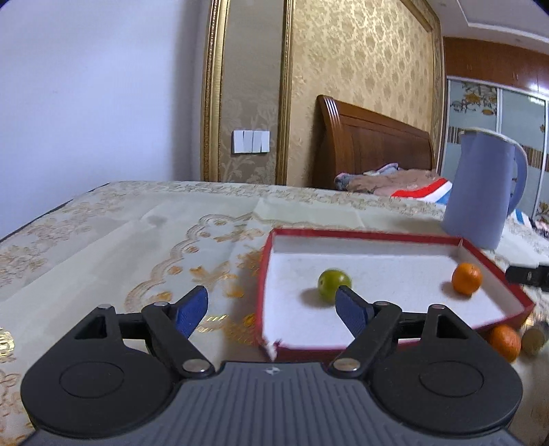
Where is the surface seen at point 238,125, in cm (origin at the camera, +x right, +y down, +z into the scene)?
(-12.9, -39.7, 92.9)

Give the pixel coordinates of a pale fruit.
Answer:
(534, 340)

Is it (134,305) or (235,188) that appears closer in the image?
(134,305)

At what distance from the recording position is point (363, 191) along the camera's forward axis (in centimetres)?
109.6

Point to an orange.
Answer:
(466, 278)

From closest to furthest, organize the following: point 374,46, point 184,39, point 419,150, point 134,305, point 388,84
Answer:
1. point 134,305
2. point 184,39
3. point 374,46
4. point 388,84
5. point 419,150

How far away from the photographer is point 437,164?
2.666 m

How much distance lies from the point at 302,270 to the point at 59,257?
344 millimetres

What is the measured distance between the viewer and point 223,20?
701 millimetres

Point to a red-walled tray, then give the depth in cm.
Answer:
[364, 233], 33.4 cm

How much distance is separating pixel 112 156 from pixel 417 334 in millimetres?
939

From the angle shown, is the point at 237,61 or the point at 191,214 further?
the point at 237,61

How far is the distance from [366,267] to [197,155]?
777 millimetres

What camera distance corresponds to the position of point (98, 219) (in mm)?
404

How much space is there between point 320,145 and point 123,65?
0.997 m

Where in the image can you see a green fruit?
[334,284]

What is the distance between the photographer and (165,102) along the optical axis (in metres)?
0.799

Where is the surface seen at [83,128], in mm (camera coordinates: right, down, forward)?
(-619, -330, 629)

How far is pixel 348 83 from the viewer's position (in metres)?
1.304

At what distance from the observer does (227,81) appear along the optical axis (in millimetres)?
835

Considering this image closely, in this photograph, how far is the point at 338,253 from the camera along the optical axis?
337 millimetres
